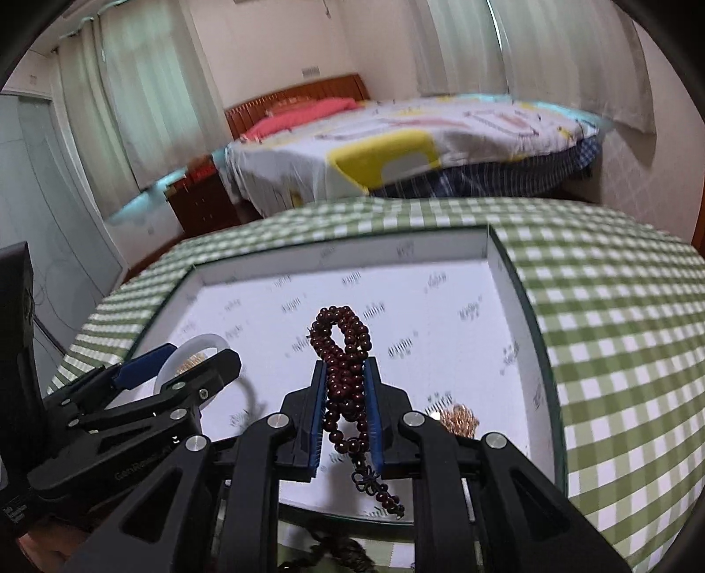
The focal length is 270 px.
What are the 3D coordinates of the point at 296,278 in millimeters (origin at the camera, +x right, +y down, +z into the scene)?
(-47, -23, 264)

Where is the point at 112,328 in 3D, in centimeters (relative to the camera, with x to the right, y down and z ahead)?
(-38.3, 4.4, 32.3)

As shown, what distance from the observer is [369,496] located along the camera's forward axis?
11.0cm

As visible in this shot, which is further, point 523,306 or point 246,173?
point 246,173

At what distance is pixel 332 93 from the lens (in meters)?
2.000

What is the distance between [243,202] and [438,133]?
2.066 meters

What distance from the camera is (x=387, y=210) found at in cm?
36.8

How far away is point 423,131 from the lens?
427mm

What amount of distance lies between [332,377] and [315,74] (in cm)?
282.9

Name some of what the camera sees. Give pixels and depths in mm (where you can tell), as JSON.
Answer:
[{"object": "dark red bead bracelet", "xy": [341, 340]}, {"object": "tray", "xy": [524, 308], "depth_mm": 134}]

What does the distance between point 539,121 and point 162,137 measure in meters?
2.483

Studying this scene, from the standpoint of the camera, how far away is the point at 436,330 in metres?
0.177

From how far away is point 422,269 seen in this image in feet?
0.743

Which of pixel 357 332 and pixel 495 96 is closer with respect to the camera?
pixel 357 332

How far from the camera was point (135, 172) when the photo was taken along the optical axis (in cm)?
149.4

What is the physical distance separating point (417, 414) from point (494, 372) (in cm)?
9.5

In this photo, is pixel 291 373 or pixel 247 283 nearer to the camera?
pixel 291 373

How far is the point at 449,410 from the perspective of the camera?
13.4 cm
